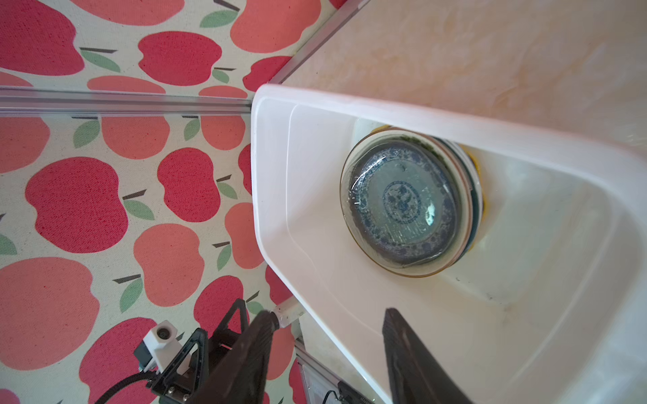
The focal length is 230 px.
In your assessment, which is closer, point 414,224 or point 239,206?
point 414,224

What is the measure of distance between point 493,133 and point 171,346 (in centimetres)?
37.8

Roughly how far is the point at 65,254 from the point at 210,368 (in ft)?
1.348

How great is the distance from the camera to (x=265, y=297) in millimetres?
706

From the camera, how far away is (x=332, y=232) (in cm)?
38.8

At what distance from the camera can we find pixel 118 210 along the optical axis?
1.647ft

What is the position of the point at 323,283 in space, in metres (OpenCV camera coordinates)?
(-0.001, 0.116, 0.321)

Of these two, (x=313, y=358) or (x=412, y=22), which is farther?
(x=313, y=358)

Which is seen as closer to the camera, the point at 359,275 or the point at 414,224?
the point at 414,224

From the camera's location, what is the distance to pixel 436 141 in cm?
24.5

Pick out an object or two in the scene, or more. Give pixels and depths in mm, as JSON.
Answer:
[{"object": "plates", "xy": [402, 206], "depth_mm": 289}]

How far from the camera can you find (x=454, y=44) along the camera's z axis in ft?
0.859

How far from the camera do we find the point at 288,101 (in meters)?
0.231

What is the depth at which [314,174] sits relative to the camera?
0.355 meters

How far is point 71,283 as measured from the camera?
44.8cm

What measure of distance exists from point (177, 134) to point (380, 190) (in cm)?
55.2

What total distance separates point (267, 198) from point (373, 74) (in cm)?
23.5

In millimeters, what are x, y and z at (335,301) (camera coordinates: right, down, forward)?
(14, 130, 301)
